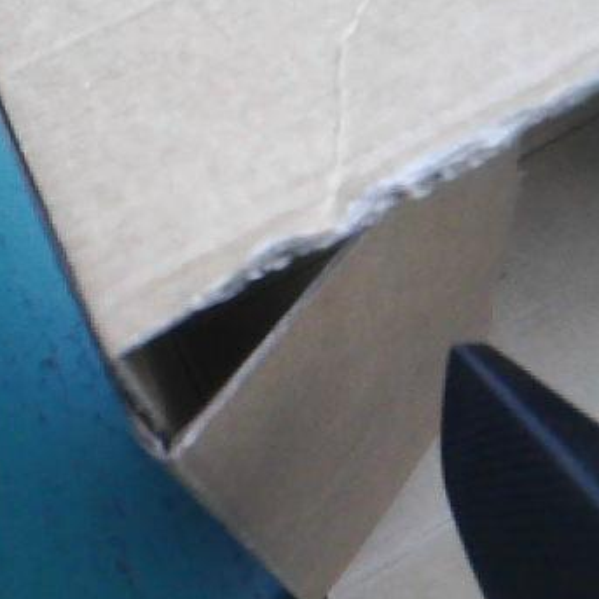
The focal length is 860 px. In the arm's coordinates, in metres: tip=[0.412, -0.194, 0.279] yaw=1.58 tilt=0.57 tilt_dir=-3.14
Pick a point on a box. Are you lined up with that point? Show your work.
Box: at (351, 79)
Going straight down, the gripper lands at: (214, 415)
Error right in the picture ≈ 0.023 m
Error up in the picture ≈ 0.051 m
Picture right, in the arm's axes = (cos(yaw), sin(yaw)) = (cos(1.58), sin(1.58)) = (-0.009, 1.000)
Picture up, in the arm's axes = (-sin(yaw), cos(yaw)) = (-1.000, -0.009)
Move = error right × picture right + error up × picture up = 0.023 × (-0.009, 1.000) + 0.051 × (-1.000, -0.009) = (-0.051, 0.023) m
New position = tip + move = (0.412, -0.194) + (-0.051, 0.023) = (0.361, -0.171) m
Length of the move = √((-0.051)² + 0.023²) = 0.056 m
Lined up (within 0.02 m)? 0.056 ≥ 0.02, so no
